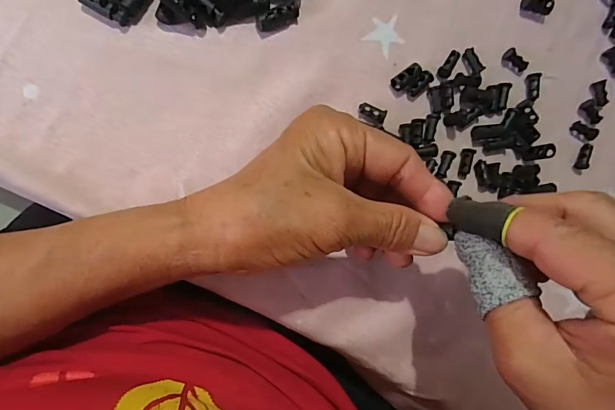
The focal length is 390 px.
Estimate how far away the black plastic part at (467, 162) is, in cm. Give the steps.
Endpoints: (469, 148), (460, 179)
Physical size ≈ 2.1 cm
Size in pixels = √((469 − 460)² + (179 − 148)²) = 32 px
Depth = focal length × physical size / size in pixels = 390 × 2.1 / 32 = 25.6 cm
